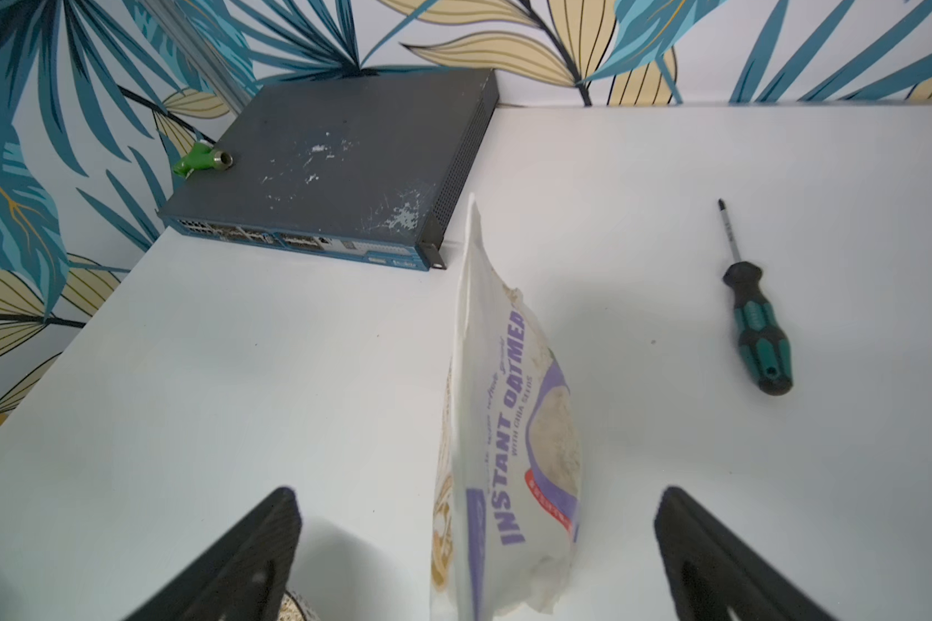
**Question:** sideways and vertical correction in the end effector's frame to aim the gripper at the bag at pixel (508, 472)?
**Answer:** Right 1.2 cm / down 3.8 cm

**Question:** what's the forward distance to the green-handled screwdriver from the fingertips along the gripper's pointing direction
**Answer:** Roughly 16.4 cm

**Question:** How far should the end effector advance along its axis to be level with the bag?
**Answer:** Roughly 4.1 cm

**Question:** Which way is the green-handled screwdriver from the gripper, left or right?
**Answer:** Right

